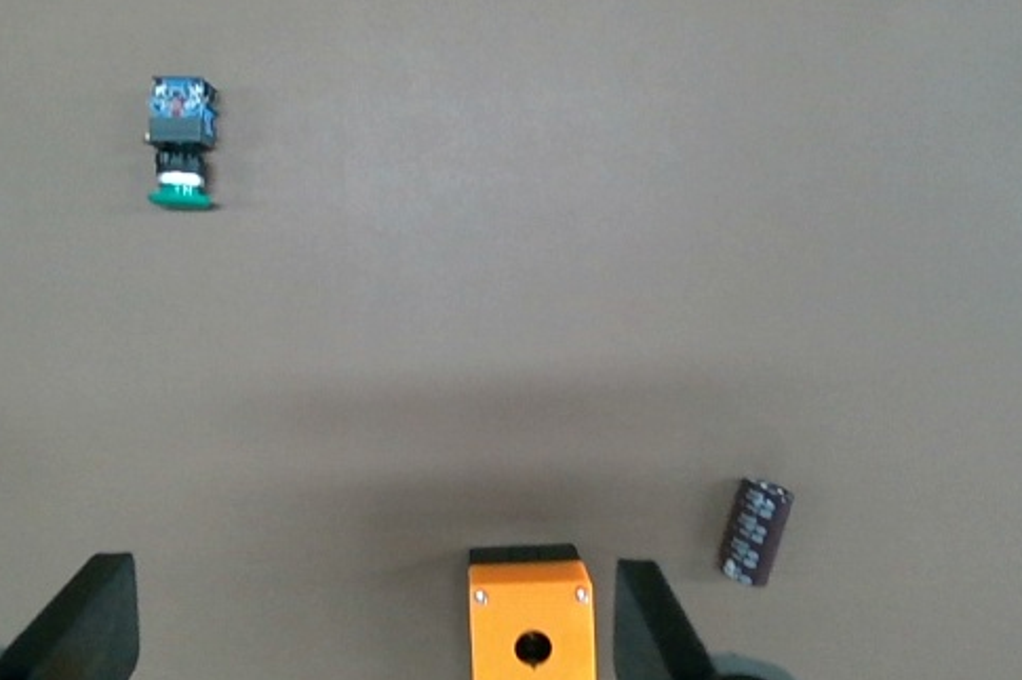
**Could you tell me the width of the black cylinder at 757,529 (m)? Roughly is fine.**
0.03 m

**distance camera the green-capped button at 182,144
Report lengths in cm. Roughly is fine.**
50 cm

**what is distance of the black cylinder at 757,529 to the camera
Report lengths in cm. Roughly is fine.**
51 cm

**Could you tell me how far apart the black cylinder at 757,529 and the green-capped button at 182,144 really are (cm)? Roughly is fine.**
43 cm

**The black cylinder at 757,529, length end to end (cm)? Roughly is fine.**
7 cm

